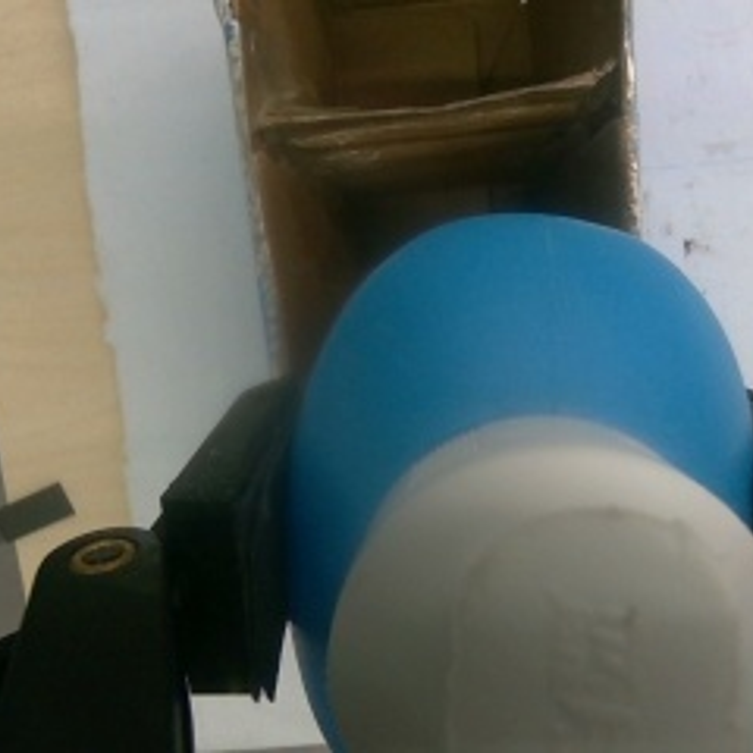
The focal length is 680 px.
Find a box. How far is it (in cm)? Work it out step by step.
Pixel: (437, 111)
Endpoints: (252, 185), (634, 164)
Span in pixels = sqrt((634 - 252)^2 + (185 - 164)^2) = 383 px
Real span ≈ 10.3 cm
Distance = focal length * real span / span in pixels = 680 * 10.3 / 383 = 18.3 cm
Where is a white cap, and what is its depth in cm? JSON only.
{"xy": [560, 619], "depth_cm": 5.3}
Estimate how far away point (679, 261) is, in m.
0.349
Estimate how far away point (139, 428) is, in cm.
37.4
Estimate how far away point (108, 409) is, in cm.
38.0
